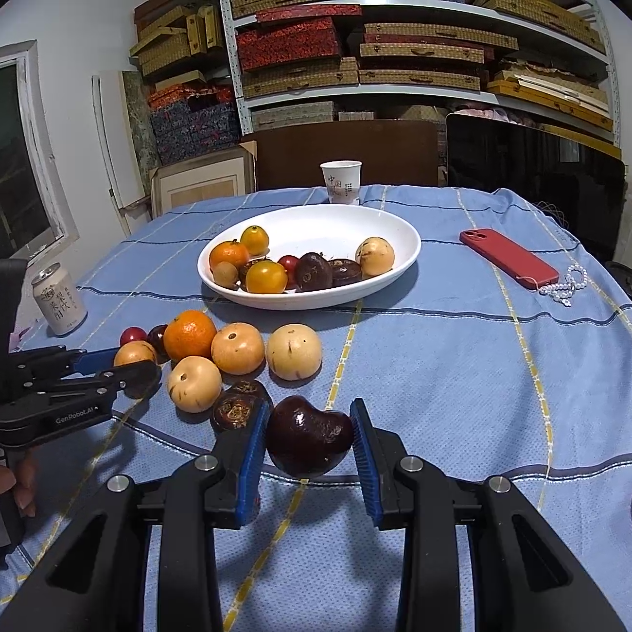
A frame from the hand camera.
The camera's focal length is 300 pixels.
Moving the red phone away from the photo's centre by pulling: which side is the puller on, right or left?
right
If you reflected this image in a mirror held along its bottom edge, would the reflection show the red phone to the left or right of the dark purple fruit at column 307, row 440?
right
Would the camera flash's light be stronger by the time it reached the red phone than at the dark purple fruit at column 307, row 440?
no
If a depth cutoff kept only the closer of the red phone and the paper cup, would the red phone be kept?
yes
